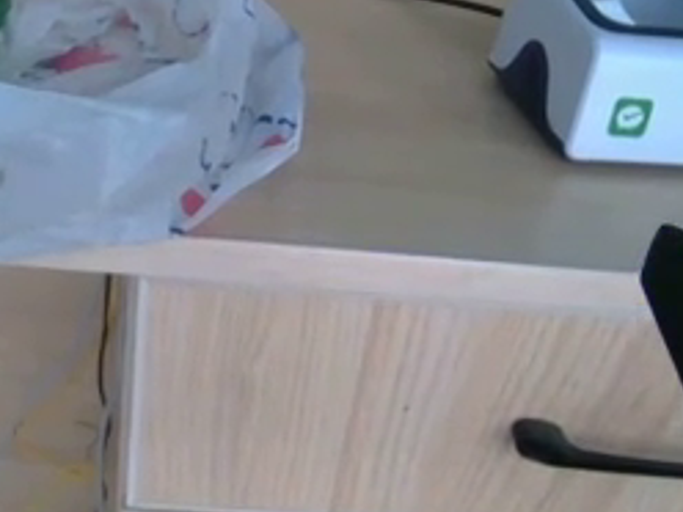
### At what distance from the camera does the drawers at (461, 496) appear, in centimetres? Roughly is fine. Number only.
37

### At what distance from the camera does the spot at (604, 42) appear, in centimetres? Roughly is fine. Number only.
40

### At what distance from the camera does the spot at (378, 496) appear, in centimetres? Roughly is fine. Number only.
37

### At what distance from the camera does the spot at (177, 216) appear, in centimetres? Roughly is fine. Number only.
28

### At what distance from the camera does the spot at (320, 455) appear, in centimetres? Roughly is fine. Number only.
35

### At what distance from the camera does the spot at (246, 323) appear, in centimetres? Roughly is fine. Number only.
31

